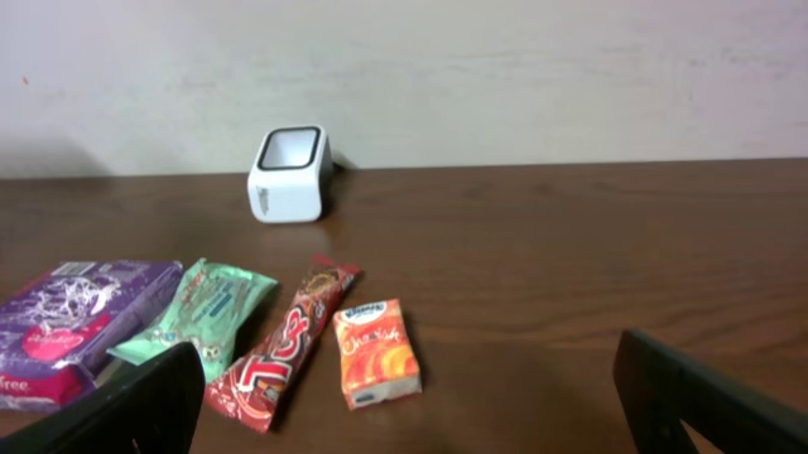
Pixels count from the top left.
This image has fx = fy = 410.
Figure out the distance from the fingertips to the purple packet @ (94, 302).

approx. 31.4 centimetres

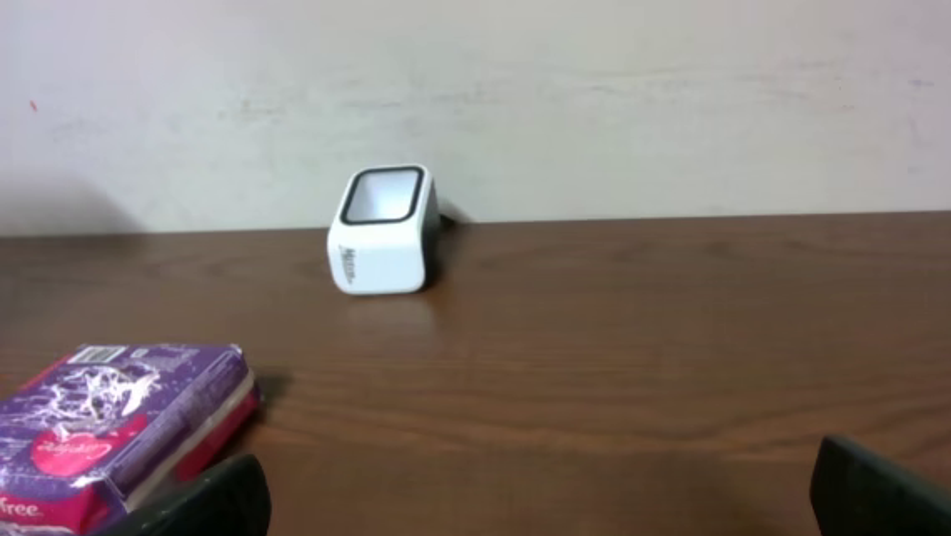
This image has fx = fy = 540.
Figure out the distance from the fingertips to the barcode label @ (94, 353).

approx. 38.3 centimetres

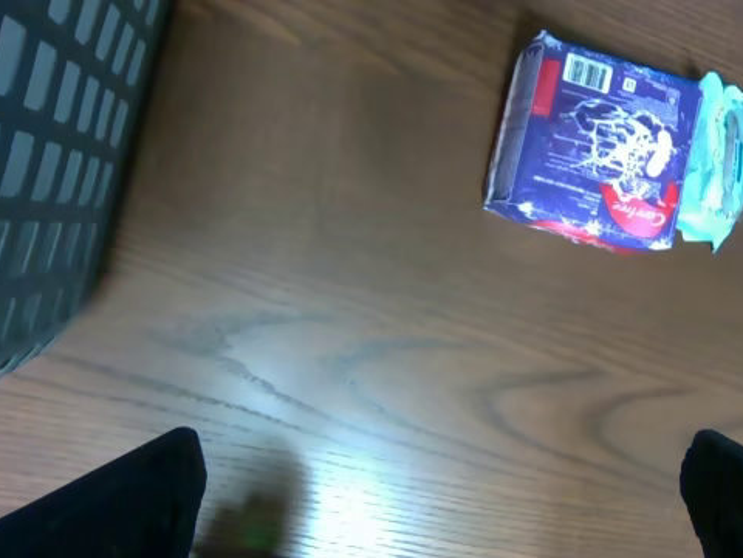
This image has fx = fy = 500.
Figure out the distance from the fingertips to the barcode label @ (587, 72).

approx. 30.3 centimetres

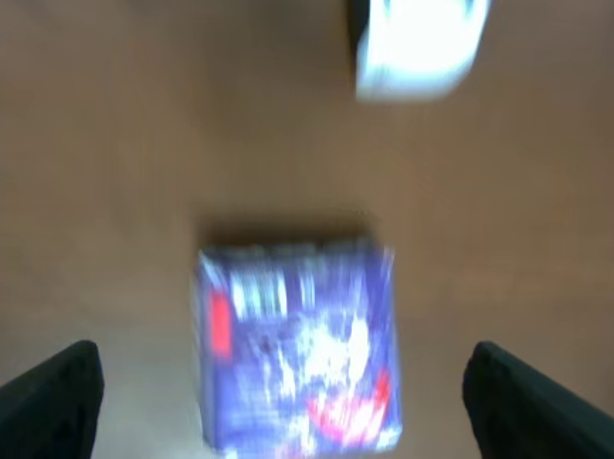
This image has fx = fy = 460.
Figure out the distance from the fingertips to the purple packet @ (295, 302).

approx. 19.7 centimetres

